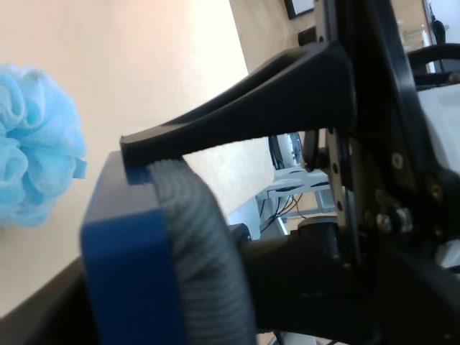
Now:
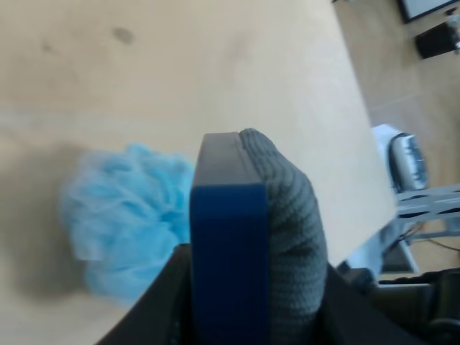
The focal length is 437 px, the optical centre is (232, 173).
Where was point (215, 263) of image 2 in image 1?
moved
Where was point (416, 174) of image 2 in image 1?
[294, 152]
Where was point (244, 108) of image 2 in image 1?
[122, 49]
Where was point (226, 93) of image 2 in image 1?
[102, 29]
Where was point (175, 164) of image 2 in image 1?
[29, 72]
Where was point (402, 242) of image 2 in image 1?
[279, 219]
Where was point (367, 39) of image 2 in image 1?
[256, 29]
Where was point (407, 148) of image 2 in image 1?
hidden
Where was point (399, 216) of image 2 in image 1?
[276, 190]
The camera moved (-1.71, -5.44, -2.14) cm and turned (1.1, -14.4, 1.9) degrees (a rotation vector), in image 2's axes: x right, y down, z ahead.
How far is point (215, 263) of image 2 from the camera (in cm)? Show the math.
Same point in image 1: it moved, so can't triangulate
Depth by eye ~ 7.8 cm
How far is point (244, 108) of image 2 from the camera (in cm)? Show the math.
Same point in image 1: (122, 49)
Lens distortion: small
Without the rotation = (122, 49) rotated by (-1.1, 14.4, -1.9) degrees = (231, 64)
Parallax in y = 64 - 108 = -44 px
Pixels from centre = 64 - 173 = -109 px
Depth = (focal length * move down - pixels from centre * move ahead) / parallax = (437 * (-5.44) - (-109) * (-2.14)) / (-44) = (-2377.28 - 233.26) / (-44) = -2610.54 / (-44) = 59.3 cm
